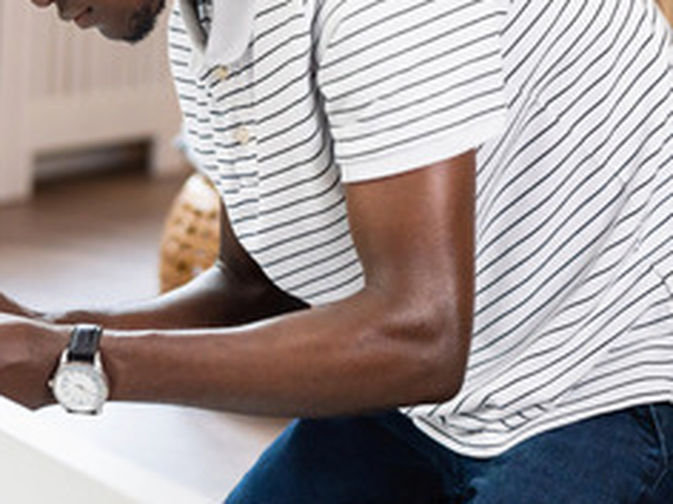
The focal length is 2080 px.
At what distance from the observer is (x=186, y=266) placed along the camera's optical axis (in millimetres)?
3461

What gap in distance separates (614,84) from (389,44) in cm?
29

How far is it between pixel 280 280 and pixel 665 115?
0.34 meters

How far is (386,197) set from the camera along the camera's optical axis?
1453mm

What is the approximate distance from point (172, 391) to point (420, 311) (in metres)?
0.18

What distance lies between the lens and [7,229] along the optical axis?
4818 mm

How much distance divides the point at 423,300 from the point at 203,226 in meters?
2.01

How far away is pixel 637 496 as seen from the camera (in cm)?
170

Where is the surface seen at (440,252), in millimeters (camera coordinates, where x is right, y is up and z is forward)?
(71, 0, 1445)

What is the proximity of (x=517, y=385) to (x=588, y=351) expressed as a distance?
64 mm

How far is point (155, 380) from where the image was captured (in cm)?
141

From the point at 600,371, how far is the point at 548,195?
0.16 m

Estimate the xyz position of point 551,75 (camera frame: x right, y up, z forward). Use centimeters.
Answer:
(17, 14, 165)

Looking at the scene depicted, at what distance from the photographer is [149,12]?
155 cm

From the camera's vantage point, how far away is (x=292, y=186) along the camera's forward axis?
1.62 m

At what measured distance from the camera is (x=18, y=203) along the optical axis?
5255 mm

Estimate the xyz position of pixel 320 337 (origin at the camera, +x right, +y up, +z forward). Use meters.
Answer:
(-0.01, -0.06, 1.44)

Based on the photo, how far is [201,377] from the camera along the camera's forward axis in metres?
1.43
